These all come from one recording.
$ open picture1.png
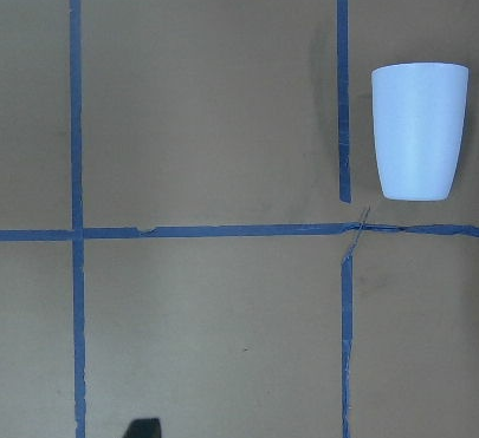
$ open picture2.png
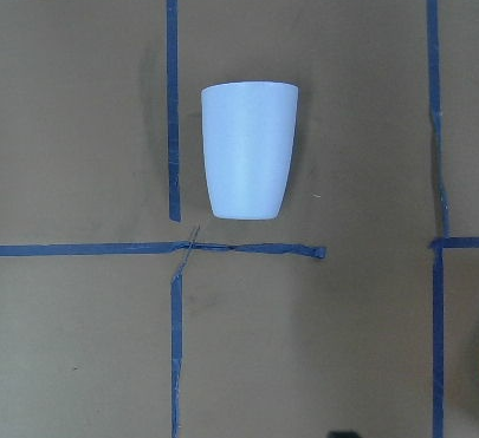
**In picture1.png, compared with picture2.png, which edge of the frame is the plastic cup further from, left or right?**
Left

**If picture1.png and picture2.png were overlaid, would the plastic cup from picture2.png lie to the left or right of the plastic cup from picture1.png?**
Left

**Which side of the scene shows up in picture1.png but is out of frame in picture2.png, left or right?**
Left

